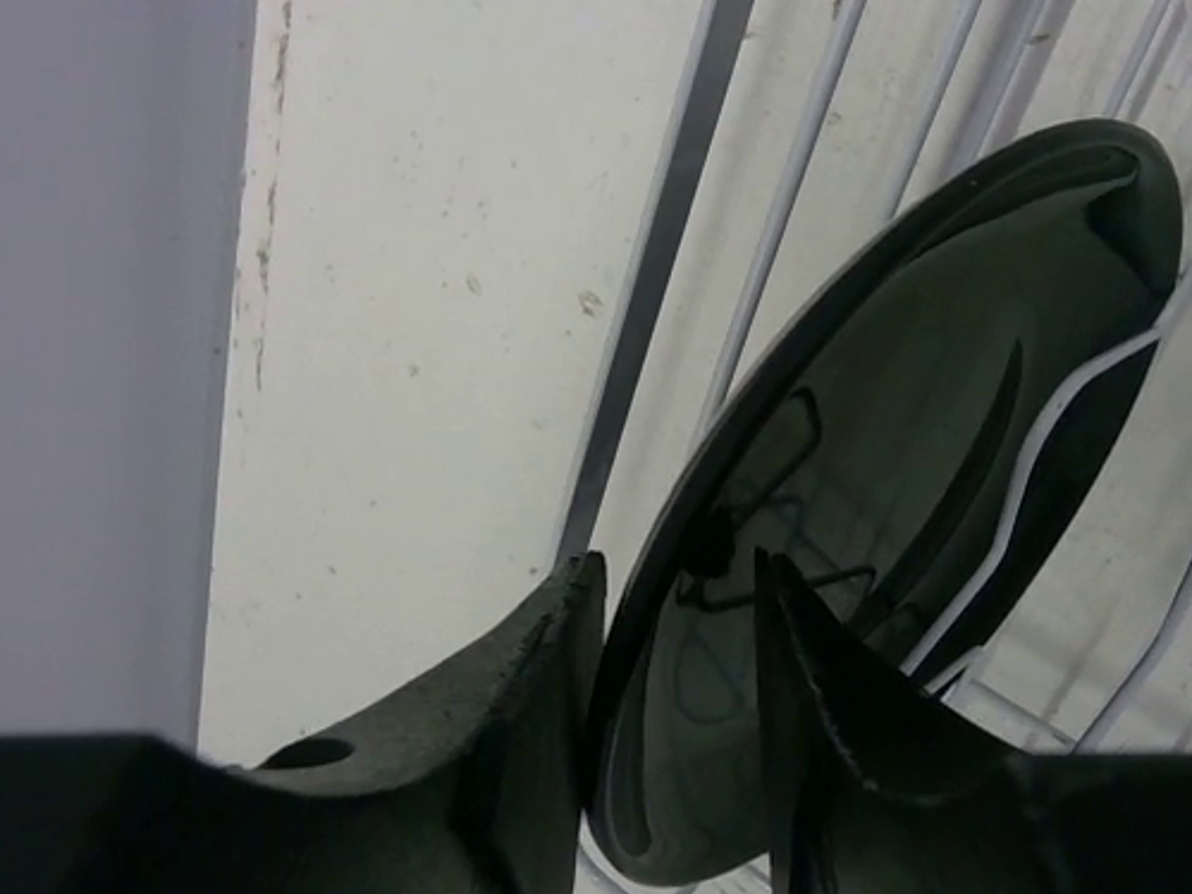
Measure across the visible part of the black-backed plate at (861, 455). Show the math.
Real size ≈ 12.7 cm
Opposite edges: (597, 843), (1109, 122)
Size in the image = √((1109 - 597)² + (843 - 122)²) = 884 px
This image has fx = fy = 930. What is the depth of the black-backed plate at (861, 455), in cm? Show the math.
Depth = focal length × real size / size in the image = 930 × 12.7 / 884 = 13.4 cm
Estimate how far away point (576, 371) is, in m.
0.29
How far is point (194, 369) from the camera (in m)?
0.40
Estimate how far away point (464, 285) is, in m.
0.31
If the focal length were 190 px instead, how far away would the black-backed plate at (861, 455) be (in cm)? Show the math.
Depth = focal length × real size / size in the image = 190 × 12.7 / 884 = 2.7 cm
